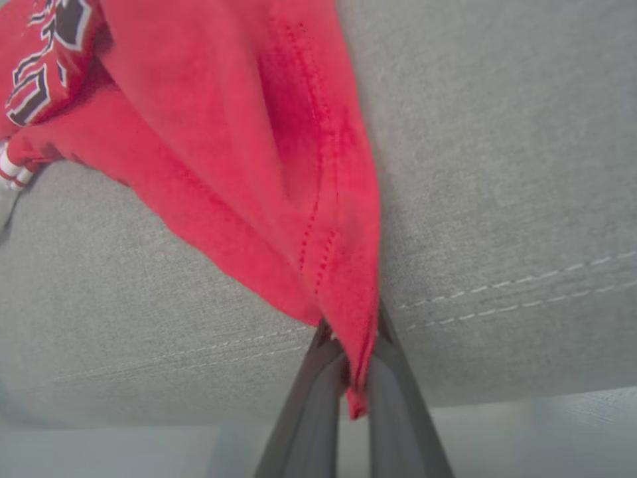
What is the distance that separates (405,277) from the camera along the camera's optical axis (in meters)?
0.10

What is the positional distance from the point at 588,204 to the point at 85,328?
224mm

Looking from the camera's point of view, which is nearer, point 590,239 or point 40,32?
point 590,239

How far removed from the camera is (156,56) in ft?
0.46

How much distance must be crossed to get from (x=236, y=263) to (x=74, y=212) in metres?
0.12

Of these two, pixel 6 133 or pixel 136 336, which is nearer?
pixel 136 336

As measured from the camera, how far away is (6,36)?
247 millimetres

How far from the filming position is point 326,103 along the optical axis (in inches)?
4.39

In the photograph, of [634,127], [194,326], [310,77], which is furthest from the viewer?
[194,326]

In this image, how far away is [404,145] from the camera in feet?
0.33

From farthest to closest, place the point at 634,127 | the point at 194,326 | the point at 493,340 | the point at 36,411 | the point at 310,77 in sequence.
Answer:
the point at 36,411, the point at 194,326, the point at 310,77, the point at 493,340, the point at 634,127

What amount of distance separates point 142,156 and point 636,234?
0.604 feet

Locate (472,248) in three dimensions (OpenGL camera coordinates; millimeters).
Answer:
(43, -3, -89)

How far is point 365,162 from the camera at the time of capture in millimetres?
104

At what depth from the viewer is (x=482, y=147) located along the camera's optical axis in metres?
0.09

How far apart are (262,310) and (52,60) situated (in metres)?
0.18

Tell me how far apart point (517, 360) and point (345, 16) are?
0.13 meters

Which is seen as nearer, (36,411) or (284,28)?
(284,28)

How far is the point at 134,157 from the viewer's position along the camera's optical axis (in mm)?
162

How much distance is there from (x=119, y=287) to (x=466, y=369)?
159 mm

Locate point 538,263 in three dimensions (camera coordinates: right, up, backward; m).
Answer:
(0.059, -0.006, -0.082)

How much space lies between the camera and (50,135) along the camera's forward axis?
0.20 meters

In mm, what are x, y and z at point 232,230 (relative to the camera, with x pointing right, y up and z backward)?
(-34, 3, -133)
